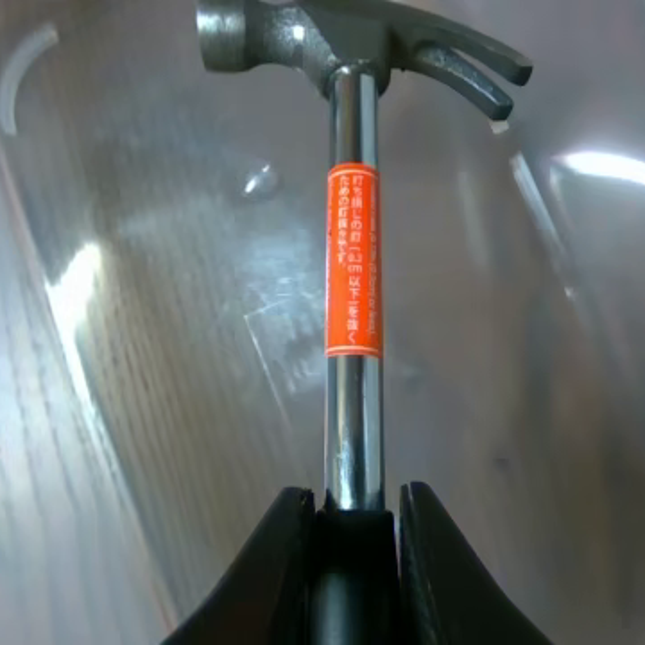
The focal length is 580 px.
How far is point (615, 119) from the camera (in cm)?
19.0
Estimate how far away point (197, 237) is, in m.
0.193
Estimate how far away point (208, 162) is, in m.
0.194
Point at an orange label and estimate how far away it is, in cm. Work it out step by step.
Location: (355, 339)
Edges: (354, 163), (354, 353)
Size in the image = 353 - 163 = 190 px
Actual size ≈ 3.1 cm
Distance from the camera = focal length · actual size / size in the image = 580 · 3.1 / 190 = 9.5 cm
